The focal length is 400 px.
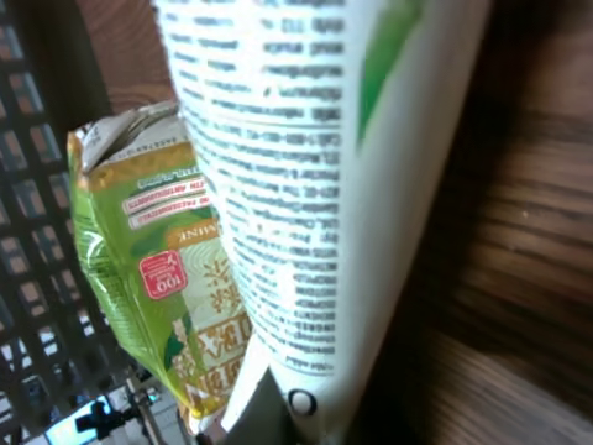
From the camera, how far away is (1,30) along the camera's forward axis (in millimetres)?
288

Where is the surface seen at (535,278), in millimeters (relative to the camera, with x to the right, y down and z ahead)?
(43, 10, 70)

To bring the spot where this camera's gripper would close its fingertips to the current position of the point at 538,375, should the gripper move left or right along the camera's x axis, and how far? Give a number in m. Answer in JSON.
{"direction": "right", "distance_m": 0.042}

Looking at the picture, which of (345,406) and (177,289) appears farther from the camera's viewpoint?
(177,289)

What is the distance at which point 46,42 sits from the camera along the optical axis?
308mm

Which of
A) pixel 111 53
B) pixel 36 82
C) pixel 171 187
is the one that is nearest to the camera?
pixel 171 187

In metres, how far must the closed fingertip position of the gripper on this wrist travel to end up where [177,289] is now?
0.06

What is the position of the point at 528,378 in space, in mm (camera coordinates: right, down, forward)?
(47, 32, 78)

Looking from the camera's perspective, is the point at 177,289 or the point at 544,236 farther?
the point at 177,289

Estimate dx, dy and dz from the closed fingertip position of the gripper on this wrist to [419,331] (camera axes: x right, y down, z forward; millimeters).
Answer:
(26, -6, 6)

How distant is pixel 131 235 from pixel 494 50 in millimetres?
105

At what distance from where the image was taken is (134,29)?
0.21m

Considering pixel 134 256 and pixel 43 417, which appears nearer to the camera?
pixel 134 256

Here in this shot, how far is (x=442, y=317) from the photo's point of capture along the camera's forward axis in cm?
9.2

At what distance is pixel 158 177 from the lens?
11.7cm

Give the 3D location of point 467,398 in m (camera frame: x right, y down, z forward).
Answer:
(0.042, 0.043, 0.094)

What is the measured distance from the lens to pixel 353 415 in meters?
0.07

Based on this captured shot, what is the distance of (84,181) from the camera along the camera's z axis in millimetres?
115

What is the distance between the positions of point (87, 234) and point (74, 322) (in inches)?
10.07

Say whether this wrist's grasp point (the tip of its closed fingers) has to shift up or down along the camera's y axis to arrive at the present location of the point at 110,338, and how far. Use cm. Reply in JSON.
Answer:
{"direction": "down", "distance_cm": 6.5}

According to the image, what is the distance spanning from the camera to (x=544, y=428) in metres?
0.08

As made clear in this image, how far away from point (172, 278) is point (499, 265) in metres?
0.10

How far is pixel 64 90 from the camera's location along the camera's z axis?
319 mm

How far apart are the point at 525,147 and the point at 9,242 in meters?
0.34

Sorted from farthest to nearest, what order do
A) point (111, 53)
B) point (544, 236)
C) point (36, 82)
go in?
point (36, 82) → point (111, 53) → point (544, 236)

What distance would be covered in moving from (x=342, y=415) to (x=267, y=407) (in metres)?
0.01
